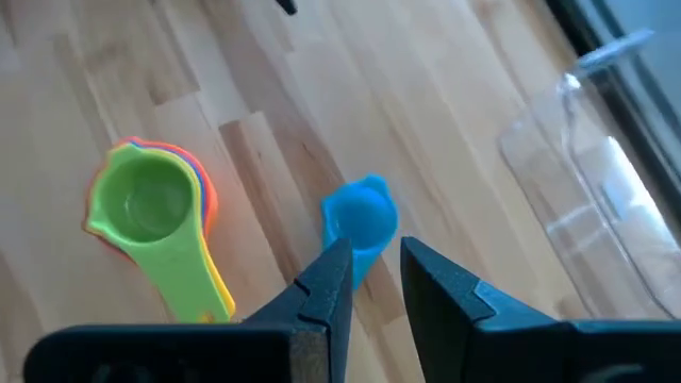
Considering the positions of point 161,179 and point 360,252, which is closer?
point 161,179

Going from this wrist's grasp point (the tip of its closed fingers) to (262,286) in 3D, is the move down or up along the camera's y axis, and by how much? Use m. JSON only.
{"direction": "down", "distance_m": 0.063}

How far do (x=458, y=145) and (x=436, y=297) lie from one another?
30.5 cm

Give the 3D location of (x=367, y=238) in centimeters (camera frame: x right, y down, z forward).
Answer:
(1.8, 3.9, 29.4)

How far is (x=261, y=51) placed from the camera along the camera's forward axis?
34.3 centimetres

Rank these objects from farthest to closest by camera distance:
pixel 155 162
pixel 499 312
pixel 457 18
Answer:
pixel 457 18 → pixel 155 162 → pixel 499 312

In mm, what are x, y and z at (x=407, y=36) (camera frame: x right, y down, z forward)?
(65, -169, 373)

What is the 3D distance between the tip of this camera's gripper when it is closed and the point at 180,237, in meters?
0.18

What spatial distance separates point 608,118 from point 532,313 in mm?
435

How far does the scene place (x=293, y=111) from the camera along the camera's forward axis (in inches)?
13.21

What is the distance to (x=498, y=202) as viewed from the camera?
1.146 feet

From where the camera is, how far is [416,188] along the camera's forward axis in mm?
339

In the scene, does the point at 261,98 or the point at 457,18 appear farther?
the point at 457,18

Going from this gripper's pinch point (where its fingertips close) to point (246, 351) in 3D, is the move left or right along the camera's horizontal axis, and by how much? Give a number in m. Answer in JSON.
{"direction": "left", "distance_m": 0.021}

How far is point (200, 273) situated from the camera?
23.7 centimetres

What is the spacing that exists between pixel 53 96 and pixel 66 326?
0.20 meters

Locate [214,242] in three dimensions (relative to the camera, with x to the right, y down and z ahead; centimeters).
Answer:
(-11.5, 4.3, 30.0)

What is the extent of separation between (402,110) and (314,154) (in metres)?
0.10

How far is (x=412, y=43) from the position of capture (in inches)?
14.66

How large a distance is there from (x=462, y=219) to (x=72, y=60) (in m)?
0.40

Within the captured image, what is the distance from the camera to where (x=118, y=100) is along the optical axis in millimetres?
311

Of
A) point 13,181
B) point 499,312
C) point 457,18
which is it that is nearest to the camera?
point 499,312

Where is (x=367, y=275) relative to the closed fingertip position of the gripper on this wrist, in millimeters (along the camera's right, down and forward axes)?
(8, 56, 205)

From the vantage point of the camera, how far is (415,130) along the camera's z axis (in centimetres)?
35.1

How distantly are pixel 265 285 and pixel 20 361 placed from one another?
188 millimetres

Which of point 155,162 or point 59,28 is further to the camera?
point 59,28

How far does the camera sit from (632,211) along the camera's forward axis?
1.216 ft
